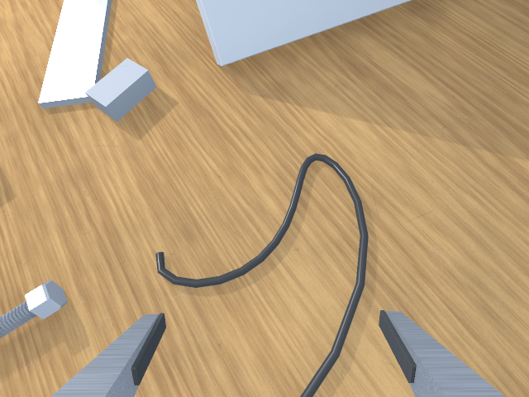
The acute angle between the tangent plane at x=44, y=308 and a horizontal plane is 60°.
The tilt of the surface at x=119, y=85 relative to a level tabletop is 0°.
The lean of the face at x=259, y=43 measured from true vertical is 34°.
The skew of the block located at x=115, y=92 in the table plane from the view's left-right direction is 53°.
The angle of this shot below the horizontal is 66°.
